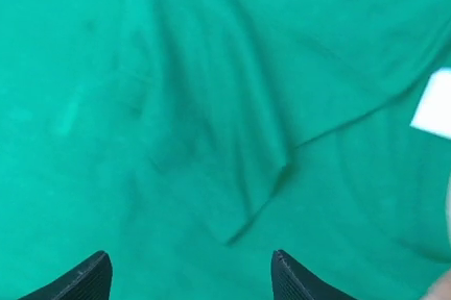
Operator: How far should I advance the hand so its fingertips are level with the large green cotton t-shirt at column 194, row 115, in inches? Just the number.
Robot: 5.3
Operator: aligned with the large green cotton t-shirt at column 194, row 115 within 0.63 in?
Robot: No.
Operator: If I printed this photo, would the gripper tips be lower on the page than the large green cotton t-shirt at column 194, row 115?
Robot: Yes.
